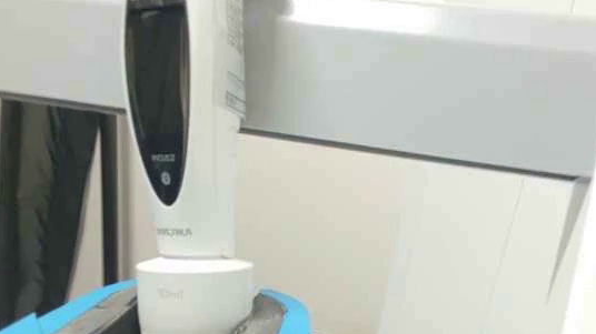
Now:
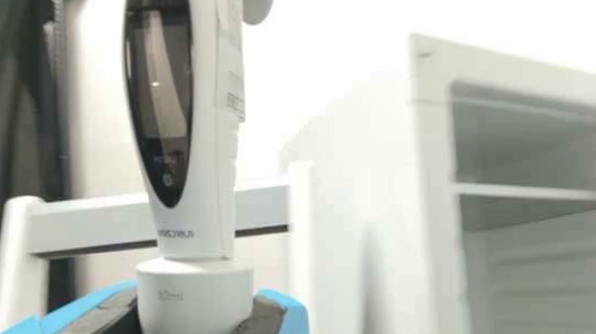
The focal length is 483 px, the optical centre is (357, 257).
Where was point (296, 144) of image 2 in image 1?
out of view
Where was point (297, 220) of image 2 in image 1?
out of view
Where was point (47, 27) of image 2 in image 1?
out of view
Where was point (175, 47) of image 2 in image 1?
moved
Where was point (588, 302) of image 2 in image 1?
out of view
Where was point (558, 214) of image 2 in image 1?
out of view
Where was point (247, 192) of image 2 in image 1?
[494, 58]
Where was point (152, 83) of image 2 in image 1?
moved
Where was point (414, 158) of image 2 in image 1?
out of view
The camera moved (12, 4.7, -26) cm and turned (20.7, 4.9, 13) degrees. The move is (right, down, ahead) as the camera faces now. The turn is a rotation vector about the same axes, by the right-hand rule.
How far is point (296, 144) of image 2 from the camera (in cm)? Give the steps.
Same point in image 1: out of view, so can't triangulate
Estimated depth ≈ 62.8 cm
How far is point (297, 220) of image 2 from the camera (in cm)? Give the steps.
Same point in image 1: out of view, so can't triangulate
Estimated depth ≈ 42.1 cm
